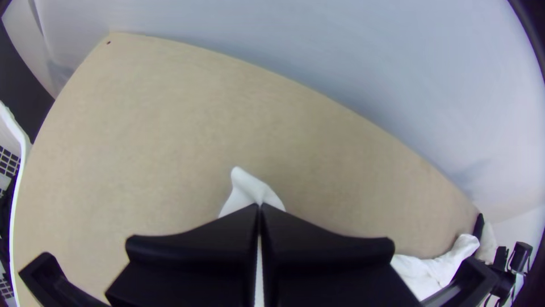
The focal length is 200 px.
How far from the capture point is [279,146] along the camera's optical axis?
0.663 ft

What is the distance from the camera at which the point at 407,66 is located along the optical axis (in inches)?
6.78

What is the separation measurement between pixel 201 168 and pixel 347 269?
0.520 feet

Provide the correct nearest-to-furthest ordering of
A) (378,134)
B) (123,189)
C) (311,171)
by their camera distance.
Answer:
(123,189) → (311,171) → (378,134)

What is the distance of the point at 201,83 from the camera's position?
0.675 ft

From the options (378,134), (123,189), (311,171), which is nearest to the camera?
(123,189)

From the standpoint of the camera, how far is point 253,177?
0.601 feet

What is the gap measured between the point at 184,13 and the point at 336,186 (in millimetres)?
279

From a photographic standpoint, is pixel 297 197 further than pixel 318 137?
No

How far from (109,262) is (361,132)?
332 millimetres

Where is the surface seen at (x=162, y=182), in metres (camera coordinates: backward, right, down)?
(-0.165, -0.089, 0.024)

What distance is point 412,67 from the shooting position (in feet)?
0.559

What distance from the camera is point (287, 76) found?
25.1 cm

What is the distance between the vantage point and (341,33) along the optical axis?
0.172m

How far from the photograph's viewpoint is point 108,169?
154mm

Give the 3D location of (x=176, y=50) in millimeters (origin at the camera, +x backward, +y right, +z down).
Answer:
(-213, -108, -139)

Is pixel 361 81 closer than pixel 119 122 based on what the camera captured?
No

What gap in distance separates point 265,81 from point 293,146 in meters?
0.088

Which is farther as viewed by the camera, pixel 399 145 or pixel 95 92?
pixel 399 145

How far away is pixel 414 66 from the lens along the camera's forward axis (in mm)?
168

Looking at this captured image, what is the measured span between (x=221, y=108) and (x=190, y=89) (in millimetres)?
44

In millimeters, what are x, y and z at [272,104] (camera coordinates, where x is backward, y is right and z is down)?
(-217, 16, -59)
